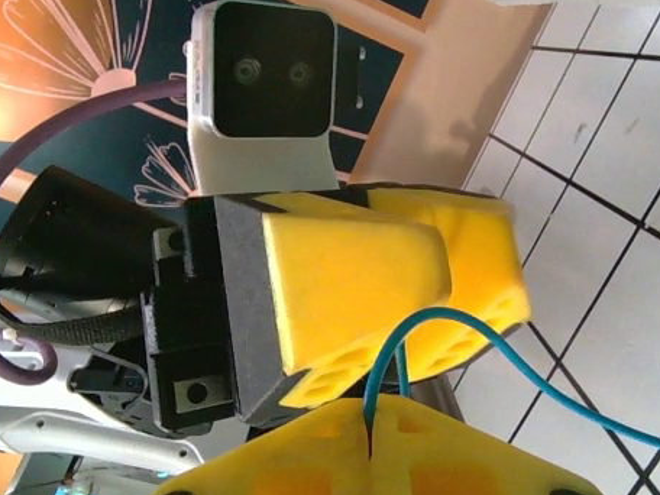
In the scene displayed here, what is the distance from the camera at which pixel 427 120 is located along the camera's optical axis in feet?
2.256

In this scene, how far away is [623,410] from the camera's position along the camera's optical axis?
29.5 cm

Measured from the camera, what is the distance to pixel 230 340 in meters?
0.166

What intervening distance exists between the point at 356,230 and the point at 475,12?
0.614 meters

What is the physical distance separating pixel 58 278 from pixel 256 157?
0.097m

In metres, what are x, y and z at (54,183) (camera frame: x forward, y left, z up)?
(0.228, 0.109, 0.026)

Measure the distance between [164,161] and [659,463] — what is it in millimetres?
600

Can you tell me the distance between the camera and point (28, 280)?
0.222m

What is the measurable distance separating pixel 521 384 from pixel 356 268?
319mm

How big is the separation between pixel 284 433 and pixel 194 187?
0.661 m

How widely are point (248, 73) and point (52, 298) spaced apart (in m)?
0.119

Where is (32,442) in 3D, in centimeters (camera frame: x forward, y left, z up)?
(41.4, 20.8, -13.6)

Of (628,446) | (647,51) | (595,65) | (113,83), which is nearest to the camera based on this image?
(628,446)

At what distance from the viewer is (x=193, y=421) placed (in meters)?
0.170

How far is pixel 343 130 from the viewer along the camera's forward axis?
0.691 metres

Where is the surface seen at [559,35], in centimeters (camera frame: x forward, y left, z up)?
(52.9, -22.1, 20.4)

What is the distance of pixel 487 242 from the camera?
0.124 m

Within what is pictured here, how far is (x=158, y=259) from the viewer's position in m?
0.174

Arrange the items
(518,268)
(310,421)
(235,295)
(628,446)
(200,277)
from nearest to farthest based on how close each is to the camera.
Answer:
(310,421)
(518,268)
(235,295)
(200,277)
(628,446)

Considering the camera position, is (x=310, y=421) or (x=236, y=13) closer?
(x=310, y=421)

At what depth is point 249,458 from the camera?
0.073 m

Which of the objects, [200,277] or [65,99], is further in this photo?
[65,99]

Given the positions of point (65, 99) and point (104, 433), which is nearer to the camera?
point (104, 433)
